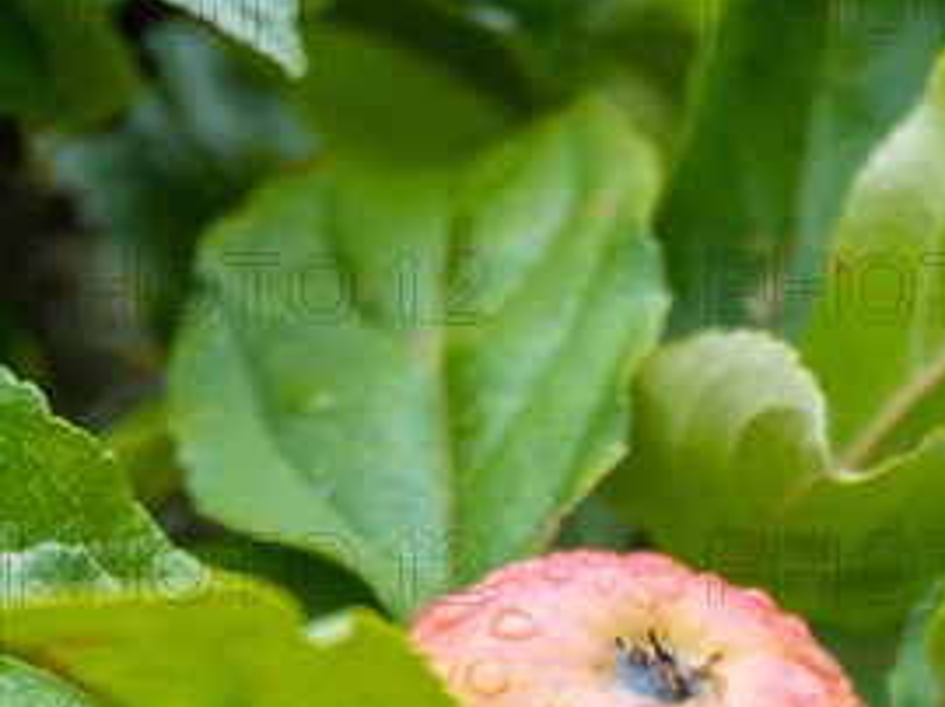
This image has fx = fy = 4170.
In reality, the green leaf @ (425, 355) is 6.9 cm wide.
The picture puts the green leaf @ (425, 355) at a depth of 66.5 cm.
